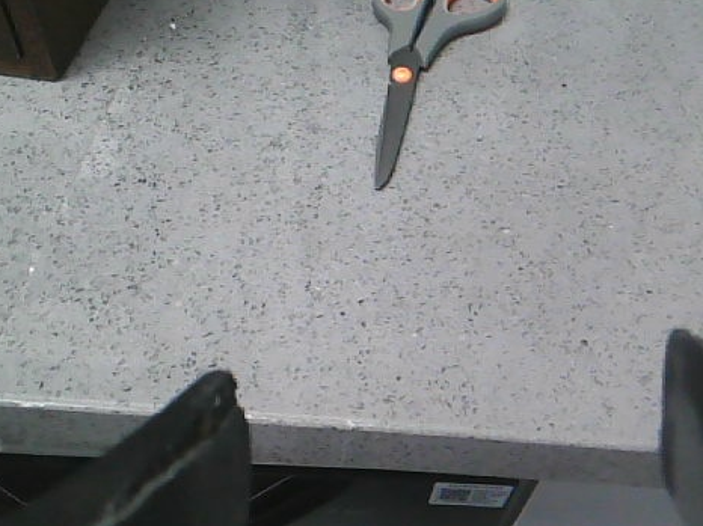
<question>Find how much the scissors is above or below the end effector axis, per the wrist camera. [inches]</question>
<answer>up: 0.9 inches</answer>
<question>Must the jaws be moved left so they line up with the scissors? Answer yes or no.</question>
<answer>yes</answer>
<question>Camera-to-scissors range (inches)?</question>
<answer>17.2 inches</answer>
